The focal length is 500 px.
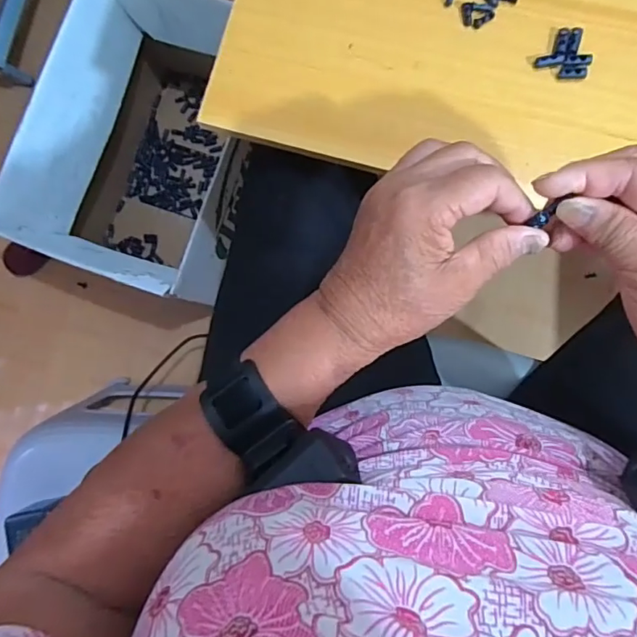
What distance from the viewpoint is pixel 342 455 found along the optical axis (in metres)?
0.26

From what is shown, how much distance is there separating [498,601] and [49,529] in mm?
217

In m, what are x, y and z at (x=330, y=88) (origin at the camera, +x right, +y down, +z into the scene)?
(0.010, -0.180, 0.384)

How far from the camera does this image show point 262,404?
26.6cm

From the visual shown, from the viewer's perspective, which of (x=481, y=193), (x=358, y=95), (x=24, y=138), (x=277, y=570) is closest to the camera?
(x=277, y=570)

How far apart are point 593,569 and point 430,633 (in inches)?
2.88

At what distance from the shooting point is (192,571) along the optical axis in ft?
0.69

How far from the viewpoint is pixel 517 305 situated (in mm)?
805

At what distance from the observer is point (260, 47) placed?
0.39 metres

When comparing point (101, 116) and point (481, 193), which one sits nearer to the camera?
point (481, 193)

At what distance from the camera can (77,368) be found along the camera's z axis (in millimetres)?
937

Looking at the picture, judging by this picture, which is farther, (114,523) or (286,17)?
(286,17)

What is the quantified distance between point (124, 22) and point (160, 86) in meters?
0.20

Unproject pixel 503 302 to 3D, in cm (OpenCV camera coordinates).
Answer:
(30.2, -2.7, 81.9)

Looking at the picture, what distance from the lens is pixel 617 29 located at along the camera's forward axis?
0.36m

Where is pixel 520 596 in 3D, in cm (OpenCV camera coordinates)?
(7.3, 10.0, 18.7)

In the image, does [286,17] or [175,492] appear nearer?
[175,492]

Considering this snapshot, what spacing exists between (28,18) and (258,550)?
3.908ft

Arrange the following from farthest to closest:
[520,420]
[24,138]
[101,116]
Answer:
[101,116]
[24,138]
[520,420]

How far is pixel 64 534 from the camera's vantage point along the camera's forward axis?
0.26m

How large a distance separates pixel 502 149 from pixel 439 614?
31.2 cm

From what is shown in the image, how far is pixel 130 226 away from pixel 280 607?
2.816 ft

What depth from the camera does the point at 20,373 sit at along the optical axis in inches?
37.26
